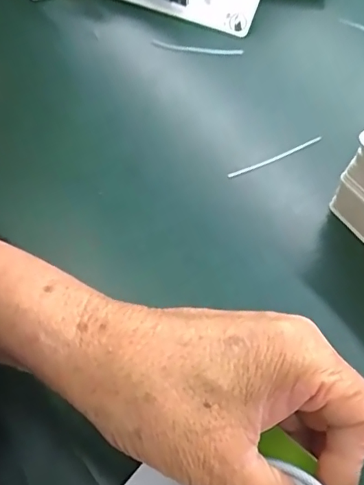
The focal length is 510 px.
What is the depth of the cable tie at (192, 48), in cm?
38.8
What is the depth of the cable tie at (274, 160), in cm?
34.4
